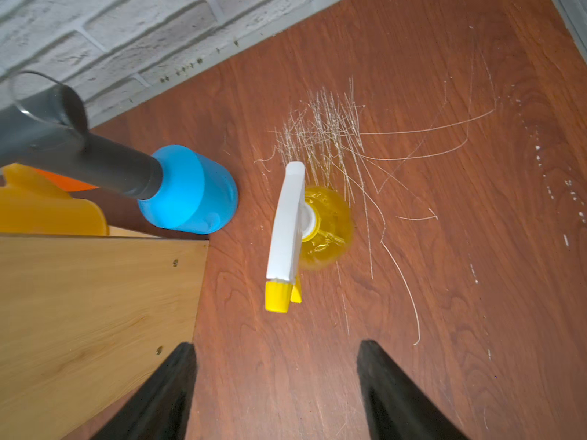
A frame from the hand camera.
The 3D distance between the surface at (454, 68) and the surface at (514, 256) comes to 22.0 cm.
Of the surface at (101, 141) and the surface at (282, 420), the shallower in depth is the surface at (101, 141).
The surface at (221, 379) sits 34.2 cm from the camera.
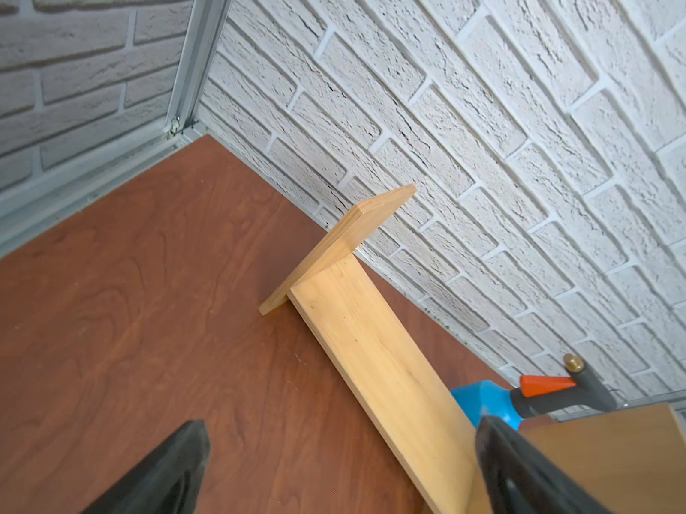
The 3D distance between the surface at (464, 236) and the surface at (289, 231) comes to 33.7 cm.
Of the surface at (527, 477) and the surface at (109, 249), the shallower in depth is the surface at (527, 477).
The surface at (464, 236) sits 56.8 cm from the camera.
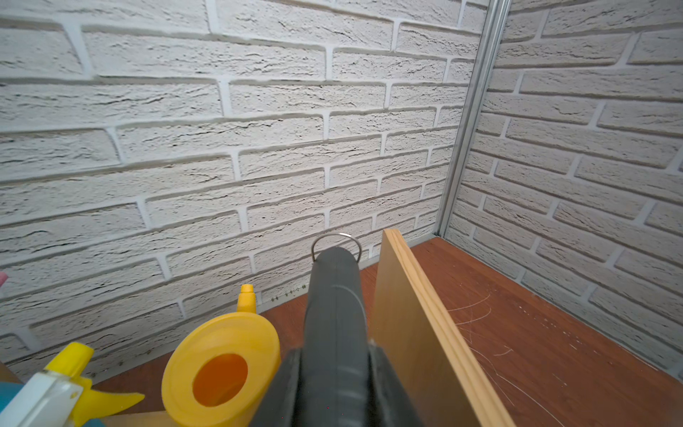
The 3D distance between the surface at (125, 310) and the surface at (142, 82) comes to 32.5 cm.
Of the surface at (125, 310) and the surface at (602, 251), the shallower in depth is the surface at (125, 310).
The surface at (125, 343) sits 40.7 cm from the camera.
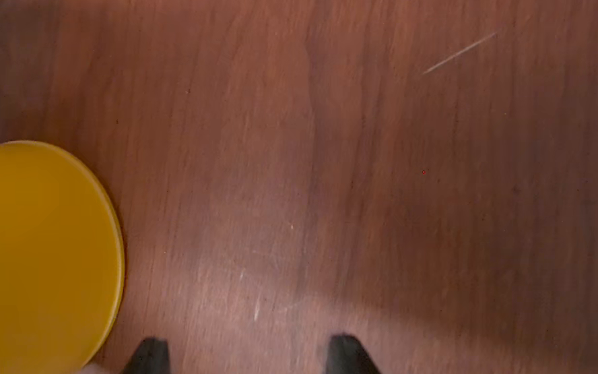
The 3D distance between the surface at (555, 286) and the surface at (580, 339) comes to 1.6 cm.
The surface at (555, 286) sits 16.2 cm from the camera.
